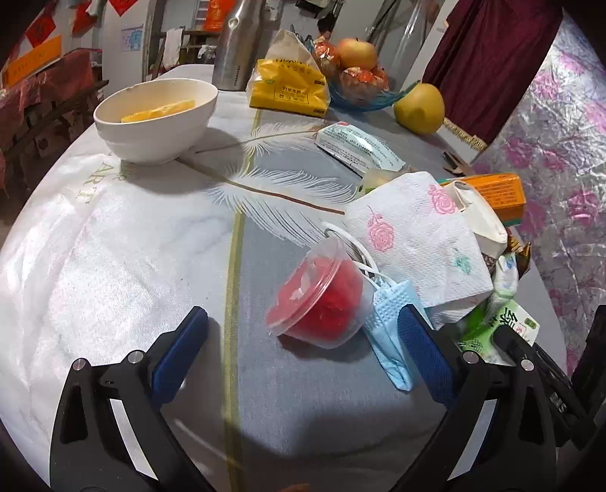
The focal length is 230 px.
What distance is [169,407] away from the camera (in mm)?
75

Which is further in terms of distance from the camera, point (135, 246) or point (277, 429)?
point (135, 246)

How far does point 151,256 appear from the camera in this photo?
119 millimetres

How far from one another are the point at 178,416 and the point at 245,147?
22.4 cm

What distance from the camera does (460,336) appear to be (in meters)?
0.146

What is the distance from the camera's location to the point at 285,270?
143 mm

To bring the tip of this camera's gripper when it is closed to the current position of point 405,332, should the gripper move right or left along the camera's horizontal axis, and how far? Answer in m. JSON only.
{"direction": "right", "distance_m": 0.050}

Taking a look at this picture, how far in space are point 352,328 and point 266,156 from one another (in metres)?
0.176

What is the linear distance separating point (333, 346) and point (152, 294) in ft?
0.326

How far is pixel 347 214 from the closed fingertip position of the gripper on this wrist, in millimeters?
66

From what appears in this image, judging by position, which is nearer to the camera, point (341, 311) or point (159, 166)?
point (341, 311)

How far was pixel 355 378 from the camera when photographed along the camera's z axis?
111 mm

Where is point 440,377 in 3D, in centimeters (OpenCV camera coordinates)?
(5.0, 4.9, 6.4)

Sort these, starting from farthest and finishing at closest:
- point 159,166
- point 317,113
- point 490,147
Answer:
point 490,147, point 317,113, point 159,166

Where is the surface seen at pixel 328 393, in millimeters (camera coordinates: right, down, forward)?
(13, 79, 103)

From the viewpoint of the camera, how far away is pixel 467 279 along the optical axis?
0.330 ft

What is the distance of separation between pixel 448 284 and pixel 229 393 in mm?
125

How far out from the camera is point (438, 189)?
0.395 ft

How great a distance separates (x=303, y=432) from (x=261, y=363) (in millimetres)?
42

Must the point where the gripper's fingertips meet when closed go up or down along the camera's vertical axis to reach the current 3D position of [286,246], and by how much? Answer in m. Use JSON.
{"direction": "up", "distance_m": 0.032}

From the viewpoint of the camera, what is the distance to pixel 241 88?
317mm

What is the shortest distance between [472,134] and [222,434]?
0.912 metres

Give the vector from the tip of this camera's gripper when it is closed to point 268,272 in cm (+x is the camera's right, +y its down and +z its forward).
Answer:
(-2.1, -1.7, 0.8)

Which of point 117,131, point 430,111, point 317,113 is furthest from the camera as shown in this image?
point 430,111

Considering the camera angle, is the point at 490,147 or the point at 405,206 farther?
the point at 490,147

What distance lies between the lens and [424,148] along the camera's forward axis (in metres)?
0.392

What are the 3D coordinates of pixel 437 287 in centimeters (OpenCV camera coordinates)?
(7.4, 2.5, 11.2)
